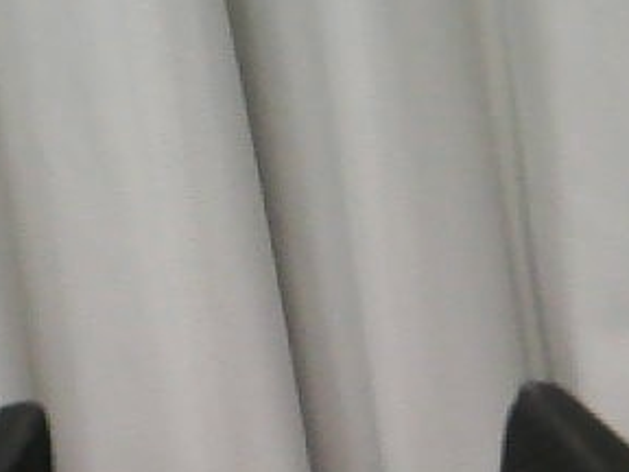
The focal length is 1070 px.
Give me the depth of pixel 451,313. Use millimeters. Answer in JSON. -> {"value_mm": 635}
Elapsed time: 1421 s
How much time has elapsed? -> 1421 seconds have elapsed.
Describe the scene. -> Pale, greyish-white cloth hangs in soft, slightly slanted vertical folds across the whole view. Two dark, rounded tips, probably the gripper's fingers, poke in at the bottom left and bottom right corners. Nothing is held between them.
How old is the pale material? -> The photo doesn't show how old it is.
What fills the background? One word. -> Fabric
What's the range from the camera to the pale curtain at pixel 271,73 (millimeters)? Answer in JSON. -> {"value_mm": 627}
